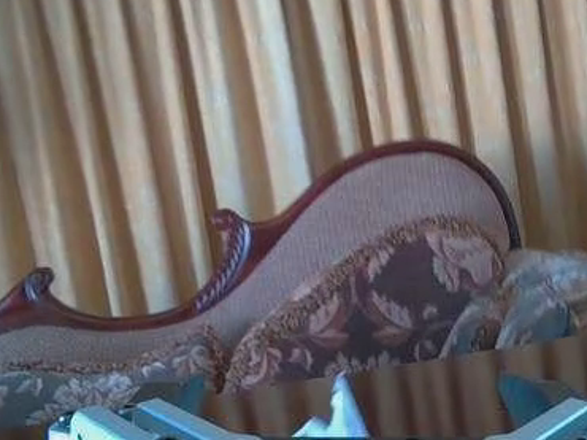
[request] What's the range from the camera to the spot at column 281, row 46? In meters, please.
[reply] Roughly 2.232 m.
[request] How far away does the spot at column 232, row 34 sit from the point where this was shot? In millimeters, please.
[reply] Roughly 2273 mm.
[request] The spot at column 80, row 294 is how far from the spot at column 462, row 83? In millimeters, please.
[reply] Roughly 1620 mm.
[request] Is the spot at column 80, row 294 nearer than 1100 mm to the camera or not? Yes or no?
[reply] No.
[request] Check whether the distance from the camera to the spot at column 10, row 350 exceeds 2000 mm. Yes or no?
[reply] No.
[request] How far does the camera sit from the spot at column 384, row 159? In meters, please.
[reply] Roughly 1.746 m.
